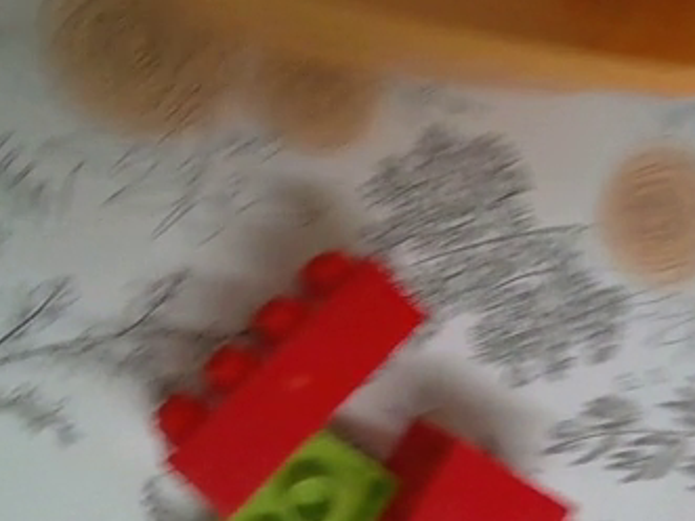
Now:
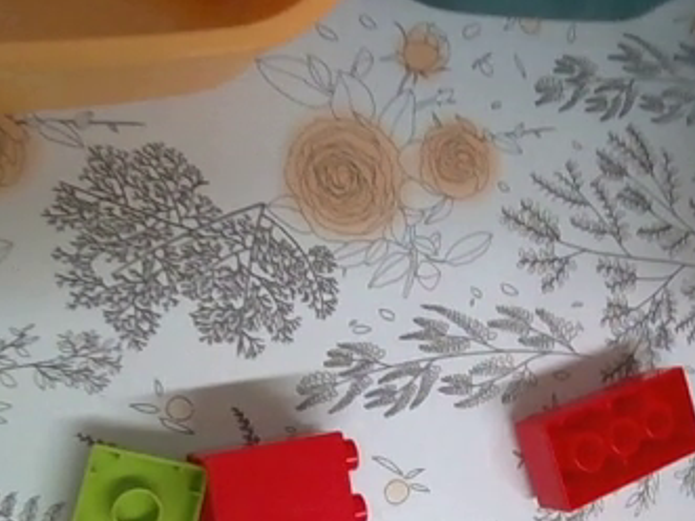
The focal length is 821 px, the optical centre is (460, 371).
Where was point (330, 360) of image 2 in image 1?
[588, 410]
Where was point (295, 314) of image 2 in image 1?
[569, 353]
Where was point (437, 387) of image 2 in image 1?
[681, 464]
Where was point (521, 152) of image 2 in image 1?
out of view
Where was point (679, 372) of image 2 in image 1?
out of view
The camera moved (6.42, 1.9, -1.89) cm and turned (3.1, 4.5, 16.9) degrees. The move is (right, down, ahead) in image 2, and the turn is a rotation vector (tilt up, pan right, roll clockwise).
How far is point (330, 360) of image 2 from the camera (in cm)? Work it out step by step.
Same point in image 1: (588, 410)
Lens distortion: small
Without the rotation = (588, 410) rotated by (-3.1, -4.5, -16.9) degrees = (536, 424)
Parallax in x = 536 - 330 = 206 px
Pixels from centre = 536 - 460 = 76 px
Depth = (focal length · move right - pixels from centre · move ahead) / parallax = (821 · 6.42 - 76 · (-1.89)) / 206 = (5270.82 - (-143.64)) / 206 = 5414.46 / 206 = 26.3 cm
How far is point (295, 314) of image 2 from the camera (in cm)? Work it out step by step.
Same point in image 1: (569, 353)
Lens distortion: small
Without the rotation = (569, 353) rotated by (-3.1, -4.5, -16.9) degrees = (501, 376)
Parallax in x = 501 - 295 = 206 px
Pixels from centre = 501 - 460 = 41 px
Depth = (focal length · move right - pixels from centre · move ahead) / parallax = (821 · 6.42 - 41 · (-1.89)) / 206 = (5270.82 - (-77.49)) / 206 = 5348.31 / 206 = 26.0 cm
